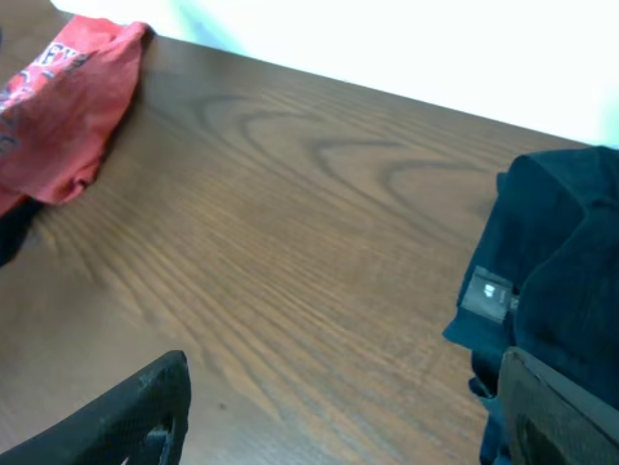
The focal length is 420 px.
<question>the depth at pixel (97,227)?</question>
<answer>51 cm</answer>
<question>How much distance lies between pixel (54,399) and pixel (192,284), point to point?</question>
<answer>16 cm</answer>
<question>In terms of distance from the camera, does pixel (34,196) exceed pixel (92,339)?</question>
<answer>yep</answer>
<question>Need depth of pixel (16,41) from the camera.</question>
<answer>83 cm</answer>
